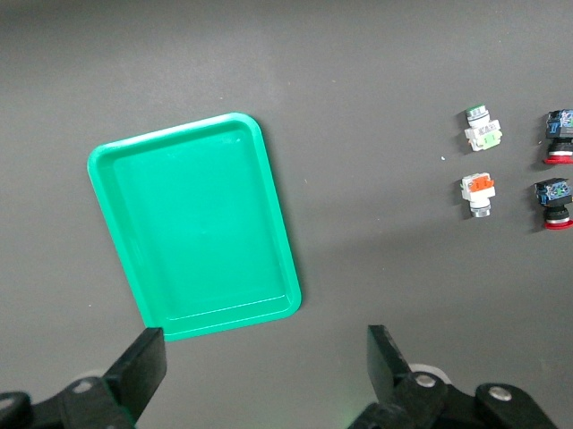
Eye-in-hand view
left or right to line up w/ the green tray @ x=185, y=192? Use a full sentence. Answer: To bring the tool in line with the green tray @ x=185, y=192, nudge it left.
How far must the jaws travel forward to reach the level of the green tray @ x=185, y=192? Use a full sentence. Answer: The approach depth from the fingertips to the green tray @ x=185, y=192 is about 387mm.
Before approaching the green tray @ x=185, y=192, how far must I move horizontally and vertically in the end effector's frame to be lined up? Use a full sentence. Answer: Aligning the claw with the green tray @ x=185, y=192 in the gripper's own frame takes 153mm to the left and 69mm up.
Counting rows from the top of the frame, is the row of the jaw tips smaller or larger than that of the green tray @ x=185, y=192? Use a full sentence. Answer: The row number is larger for the jaw tips.
